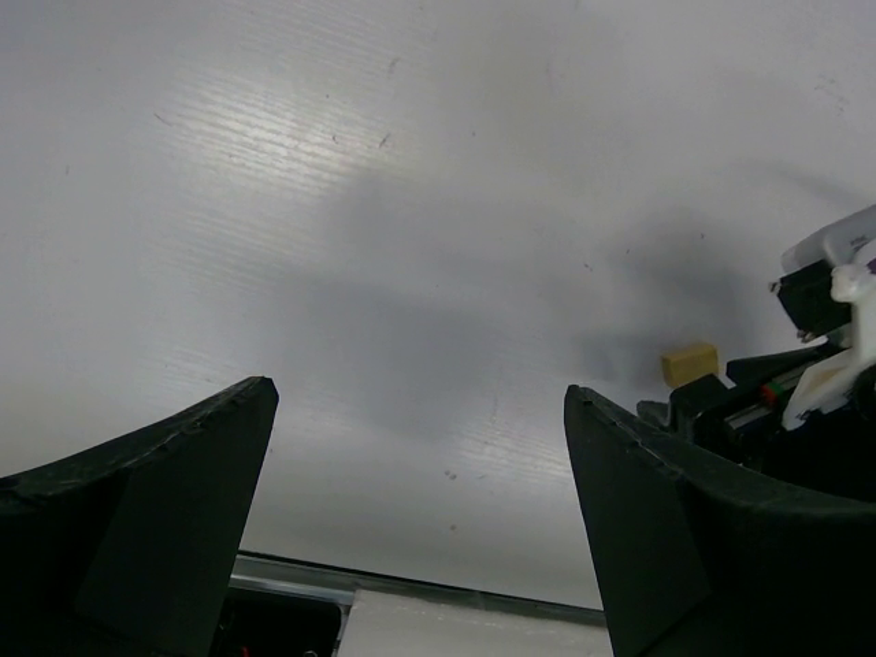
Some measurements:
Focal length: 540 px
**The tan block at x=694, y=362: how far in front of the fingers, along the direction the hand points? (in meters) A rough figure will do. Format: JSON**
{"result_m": 0.13}

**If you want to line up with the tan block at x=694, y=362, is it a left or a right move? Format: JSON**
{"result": "right"}

